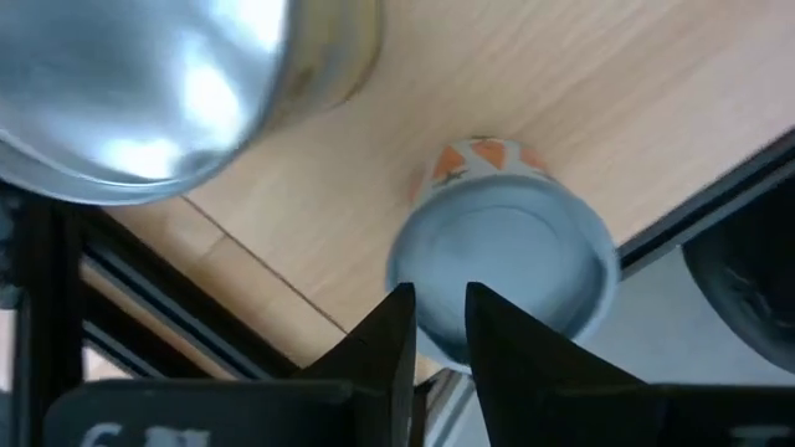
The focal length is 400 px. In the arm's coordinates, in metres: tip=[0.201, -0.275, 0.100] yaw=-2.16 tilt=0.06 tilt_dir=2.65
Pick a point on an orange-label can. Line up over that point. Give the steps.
Orange-label can: at (503, 266)
Where the gripper would land: (434, 272)
Gap right in the picture ≈ 0.020 m
Gap up in the picture ≈ 0.003 m
Picture right, in the arm's axes = (cos(yaw), sin(yaw)) = (cos(-2.16), sin(-2.16)) = (-0.556, -0.831)
Picture up, in the arm's axes = (-sin(yaw), cos(yaw)) = (0.831, -0.556)
Move = gap right × picture right + gap up × picture up = 0.020 × (-0.556, -0.831) + 0.003 × (0.831, -0.556) = (-0.009, -0.018) m
Target = tip + move = (0.201, -0.275) + (-0.009, -0.018) = (0.192, -0.293) m
Length of the move = √((-0.009)² + (-0.018)²) = 0.02012 m
Lined up before moving (within 0.02 m)? 0.02012 ≥ 0.02, so no
